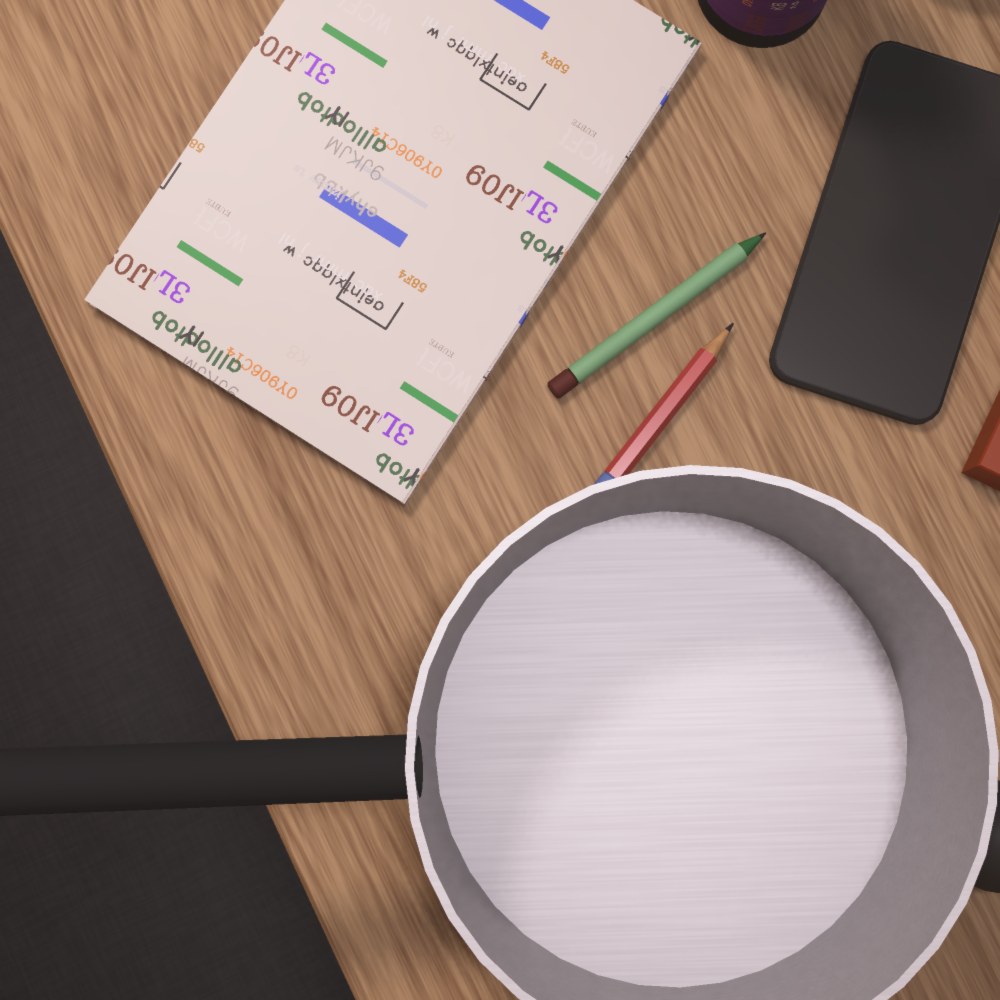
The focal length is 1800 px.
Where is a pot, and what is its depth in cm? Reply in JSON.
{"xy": [655, 751], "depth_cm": 71.7}
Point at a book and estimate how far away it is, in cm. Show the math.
Location: (388, 208)
Opposite edges: (237, 71), (553, 275)
Size in pixels = sqrt((553 - 237)**2 + (275 - 71)**2) = 376 px
Real size ~ 15.4 cm
Distance = focal length * real size / size in pixels = 1800 * 15.4 / 376 = 73.7 cm
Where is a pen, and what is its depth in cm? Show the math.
Location: (652, 316)
Opposite edges: (551, 392), (765, 233)
Size in pixels = sqrt((765 - 551)**2 + (392 - 233)**2) = 267 px
Real size ~ 11.0 cm
Distance = focal length * real size / size in pixels = 1800 * 11.0 / 267 = 74.2 cm
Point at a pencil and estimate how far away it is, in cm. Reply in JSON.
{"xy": [665, 409], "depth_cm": 72.5}
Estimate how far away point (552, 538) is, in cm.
70.4
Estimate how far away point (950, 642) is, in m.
0.622
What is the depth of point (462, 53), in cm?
73.7
